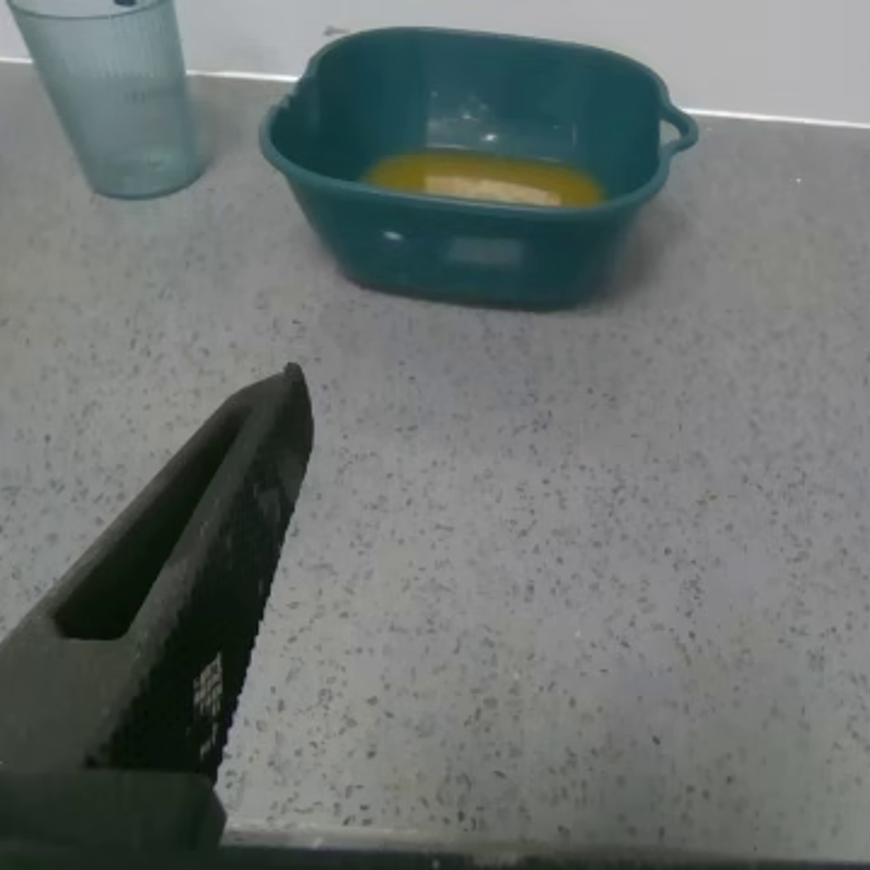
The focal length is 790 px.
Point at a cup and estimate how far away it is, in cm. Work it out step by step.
Location: (117, 90)
Endpoints: (54, 105), (184, 77)
Size in pixels = sqrt((184 - 54)^2 + (105 - 77)^2) = 133 px
True size ≈ 7.4 cm
Depth = focal length * true size / size in pixels = 790 * 7.4 / 133 = 44.0 cm
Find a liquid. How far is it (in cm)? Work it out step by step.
Location: (482, 177)
Endpoints: (374, 167), (600, 189)
Size in pixels = sqrt((600 - 374)^2 + (189 - 167)^2) = 227 px
True size ≈ 14.9 cm
Depth = focal length * true size / size in pixels = 790 * 14.9 / 227 = 51.9 cm
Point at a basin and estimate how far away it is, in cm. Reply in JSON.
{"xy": [474, 242], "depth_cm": 37.9}
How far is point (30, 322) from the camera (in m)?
0.403
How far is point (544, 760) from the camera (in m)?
0.264
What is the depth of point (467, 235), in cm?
37.3
